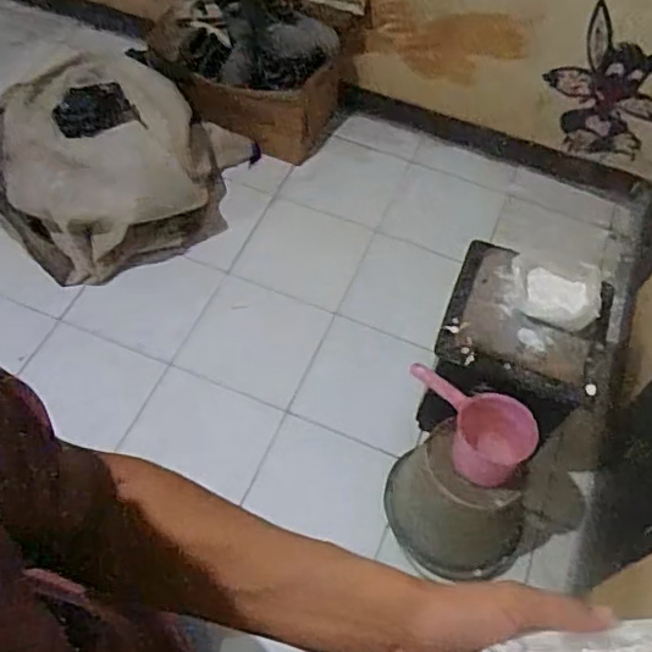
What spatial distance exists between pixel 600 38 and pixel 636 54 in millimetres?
103

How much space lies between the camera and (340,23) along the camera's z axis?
1.787m

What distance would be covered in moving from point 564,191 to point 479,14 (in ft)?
1.734

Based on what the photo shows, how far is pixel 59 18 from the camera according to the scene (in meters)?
1.841

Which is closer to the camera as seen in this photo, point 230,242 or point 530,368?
point 530,368

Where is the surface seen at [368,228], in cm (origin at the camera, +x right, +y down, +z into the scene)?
(10.8, -25.0, 181.0)

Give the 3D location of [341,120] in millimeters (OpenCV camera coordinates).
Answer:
(42, -560, 1917)

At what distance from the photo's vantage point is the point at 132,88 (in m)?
1.605

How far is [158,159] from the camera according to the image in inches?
59.75

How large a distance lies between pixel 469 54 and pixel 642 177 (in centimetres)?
57.6

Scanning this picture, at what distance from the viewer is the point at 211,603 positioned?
0.424 m

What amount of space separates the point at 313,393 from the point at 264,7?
932 millimetres

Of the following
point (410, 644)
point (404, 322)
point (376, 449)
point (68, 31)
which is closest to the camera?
point (410, 644)

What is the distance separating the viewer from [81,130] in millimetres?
1459

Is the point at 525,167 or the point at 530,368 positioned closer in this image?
the point at 530,368

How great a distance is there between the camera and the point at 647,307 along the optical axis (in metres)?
1.541

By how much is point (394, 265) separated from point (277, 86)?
56.6 centimetres

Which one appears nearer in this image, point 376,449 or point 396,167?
point 376,449

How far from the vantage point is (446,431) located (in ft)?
4.289

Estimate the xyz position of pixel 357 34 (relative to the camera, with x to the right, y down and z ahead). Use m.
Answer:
(0.080, -0.745, 1.802)

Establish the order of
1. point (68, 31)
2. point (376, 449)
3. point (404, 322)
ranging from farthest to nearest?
point (68, 31), point (404, 322), point (376, 449)

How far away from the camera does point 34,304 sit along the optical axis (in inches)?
62.75

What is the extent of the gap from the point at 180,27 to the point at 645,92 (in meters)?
1.190
